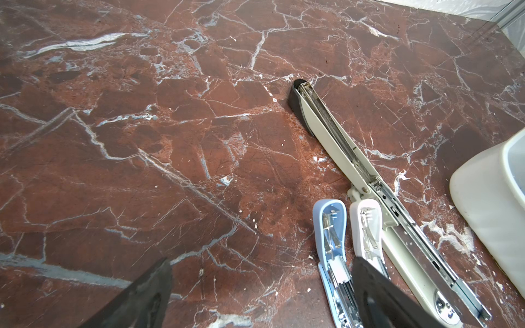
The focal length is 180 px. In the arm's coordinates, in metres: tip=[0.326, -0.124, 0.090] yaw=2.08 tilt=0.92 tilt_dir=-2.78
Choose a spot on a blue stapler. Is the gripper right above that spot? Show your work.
Blue stapler: at (329, 241)
Spot straight below the gripper: (242, 264)
Gap right in the image ≈ 0.075 m
Gap up in the image ≈ 0.018 m
Image right, in the arm's axes = (cos(yaw), sin(yaw)) = (cos(2.08), sin(2.08)) = (-0.487, 0.873)
Image up, in the arm's axes = (-sin(yaw), cos(yaw)) = (-0.873, -0.487)
Move = gap right * image right + gap up * image up = 0.075 * (-0.487, 0.873) + 0.018 * (-0.873, -0.487) = (-0.052, 0.057) m
Target = tip + move = (0.326, -0.124) + (-0.052, 0.057) = (0.274, -0.067) m
Length of the move = sqrt((-0.052)^2 + 0.057^2) = 0.077 m
Lined up (within 0.02 m)? 0.077 >= 0.02, so no
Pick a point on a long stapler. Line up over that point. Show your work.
Long stapler: at (340, 142)
Spot straight below the gripper: (242, 264)
Gap right in the image ≈ 0.102 m
Gap up in the image ≈ 0.114 m
Image right, in the arm's axes = (cos(yaw), sin(yaw)) = (cos(2.08), sin(2.08)) = (-0.487, 0.873)
Image up, in the arm's axes = (-sin(yaw), cos(yaw)) = (-0.873, -0.487)
Move = gap right * image right + gap up * image up = 0.102 * (-0.487, 0.873) + 0.114 * (-0.873, -0.487) = (-0.149, 0.034) m
Target = tip + move = (0.326, -0.124) + (-0.149, 0.034) = (0.177, -0.090) m
Length of the move = sqrt((-0.149)^2 + 0.034^2) = 0.153 m
Already lined up (within 0.02 m)? 0.153 >= 0.02, so no
